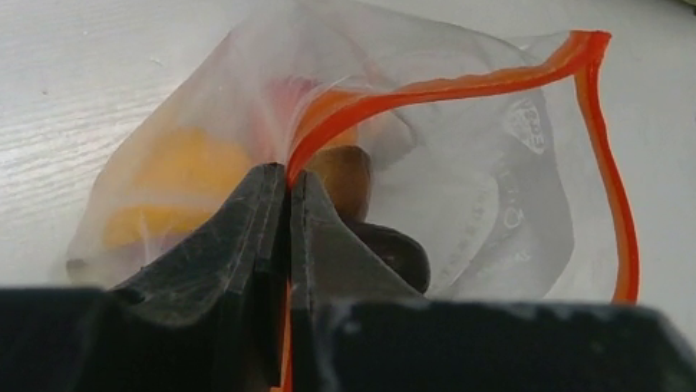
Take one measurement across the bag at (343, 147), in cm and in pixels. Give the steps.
True size: about 32.9 cm
Edge pixels: (126, 140), (609, 156)
Size in pixels = sqrt((609 - 126)^2 + (156 - 140)^2) = 483 px
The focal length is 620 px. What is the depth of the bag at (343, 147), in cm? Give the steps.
Depth = focal length * true size / size in pixels = 620 * 32.9 / 483 = 42.2 cm
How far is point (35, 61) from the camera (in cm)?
36.6
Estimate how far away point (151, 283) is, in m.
0.081
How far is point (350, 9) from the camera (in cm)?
41.5
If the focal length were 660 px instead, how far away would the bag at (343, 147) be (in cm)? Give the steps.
Depth = focal length * true size / size in pixels = 660 * 32.9 / 483 = 45.0 cm
